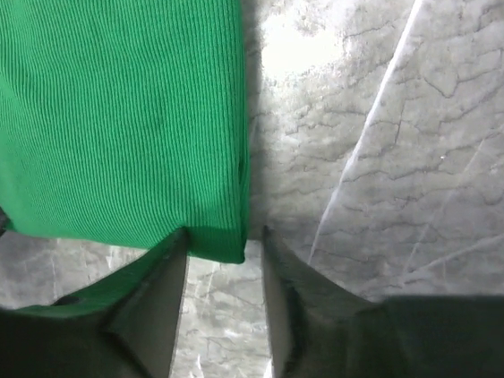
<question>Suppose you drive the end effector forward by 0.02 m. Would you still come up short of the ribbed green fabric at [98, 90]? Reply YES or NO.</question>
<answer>YES</answer>
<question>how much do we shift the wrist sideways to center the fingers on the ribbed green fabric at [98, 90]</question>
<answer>52 mm to the left</answer>
